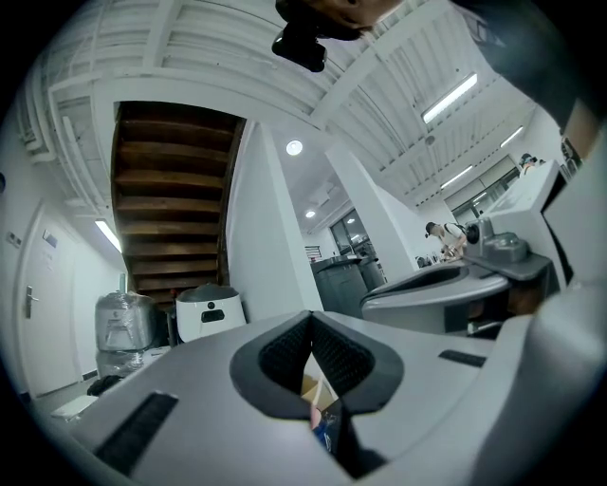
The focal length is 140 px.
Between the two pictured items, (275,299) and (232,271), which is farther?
(232,271)

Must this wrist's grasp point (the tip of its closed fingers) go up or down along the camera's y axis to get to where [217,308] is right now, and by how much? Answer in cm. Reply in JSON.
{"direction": "down", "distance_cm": 39.8}

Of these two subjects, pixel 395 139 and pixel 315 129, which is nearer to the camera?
pixel 315 129

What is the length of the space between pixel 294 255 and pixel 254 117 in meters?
1.231

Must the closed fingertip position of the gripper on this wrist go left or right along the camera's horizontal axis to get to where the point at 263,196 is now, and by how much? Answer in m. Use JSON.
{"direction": "left", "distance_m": 0.242}

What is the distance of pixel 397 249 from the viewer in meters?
0.948

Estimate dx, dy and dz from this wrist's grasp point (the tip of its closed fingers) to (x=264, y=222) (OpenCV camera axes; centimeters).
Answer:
(-23.3, -16.1, 64.1)

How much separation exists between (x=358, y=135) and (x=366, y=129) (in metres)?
0.139

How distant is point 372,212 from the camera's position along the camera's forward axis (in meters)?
1.089

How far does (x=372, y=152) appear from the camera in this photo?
2.011m

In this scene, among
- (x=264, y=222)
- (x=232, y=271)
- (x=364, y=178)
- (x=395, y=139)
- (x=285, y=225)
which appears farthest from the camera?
(x=395, y=139)

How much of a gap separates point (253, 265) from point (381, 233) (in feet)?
3.154

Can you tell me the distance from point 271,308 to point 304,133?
156.7 centimetres

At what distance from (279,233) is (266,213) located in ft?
0.555

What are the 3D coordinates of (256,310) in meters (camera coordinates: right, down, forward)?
(-0.357, 0.493, 0.954)

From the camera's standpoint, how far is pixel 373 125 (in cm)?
158.9

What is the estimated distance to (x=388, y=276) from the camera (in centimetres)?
100.2

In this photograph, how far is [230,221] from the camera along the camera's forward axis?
4.641 feet

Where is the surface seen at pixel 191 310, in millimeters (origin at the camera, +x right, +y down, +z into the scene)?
(-756, 449, 749)

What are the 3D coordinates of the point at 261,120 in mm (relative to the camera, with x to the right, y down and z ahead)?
(-386, -1060, 994)

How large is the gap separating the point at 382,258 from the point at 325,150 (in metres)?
1.303

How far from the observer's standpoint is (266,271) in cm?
76.8

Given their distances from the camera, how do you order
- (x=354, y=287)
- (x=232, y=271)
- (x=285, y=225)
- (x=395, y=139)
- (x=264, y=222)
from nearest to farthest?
(x=285, y=225)
(x=264, y=222)
(x=354, y=287)
(x=232, y=271)
(x=395, y=139)

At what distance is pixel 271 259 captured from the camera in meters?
0.705

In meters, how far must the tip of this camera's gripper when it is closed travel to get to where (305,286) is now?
0.470

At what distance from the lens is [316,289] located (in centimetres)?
57.9

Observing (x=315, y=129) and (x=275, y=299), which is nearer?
(x=275, y=299)
